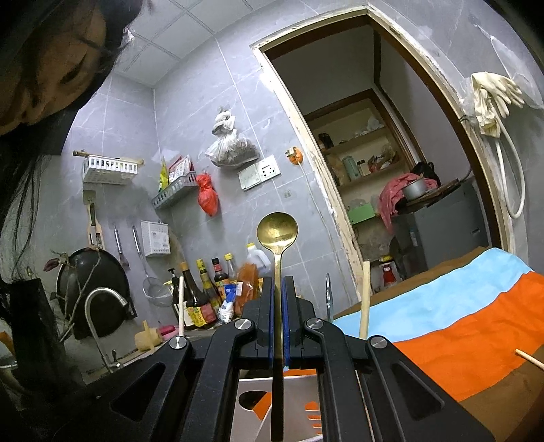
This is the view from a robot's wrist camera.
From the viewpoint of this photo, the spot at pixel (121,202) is 748 mm away.
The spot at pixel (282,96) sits 762 mm from the camera.
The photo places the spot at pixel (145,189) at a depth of 896 mm.
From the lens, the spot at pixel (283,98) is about 761 mm away.
